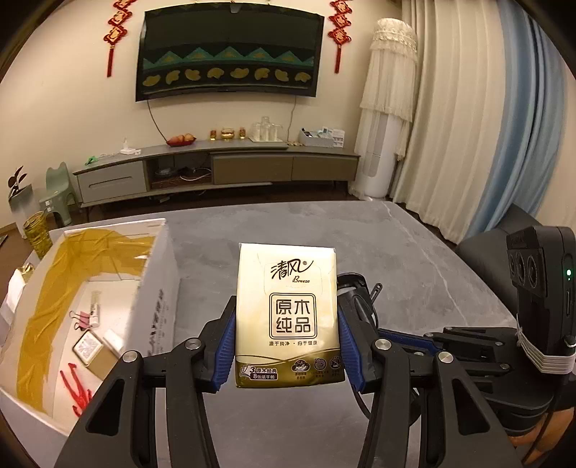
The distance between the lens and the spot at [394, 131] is 1.5 metres.
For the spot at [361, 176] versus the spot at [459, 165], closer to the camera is the spot at [459, 165].
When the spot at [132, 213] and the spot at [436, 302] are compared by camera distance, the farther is the spot at [132, 213].
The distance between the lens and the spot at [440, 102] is 1.2 metres.
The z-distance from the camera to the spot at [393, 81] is 1.2 metres.
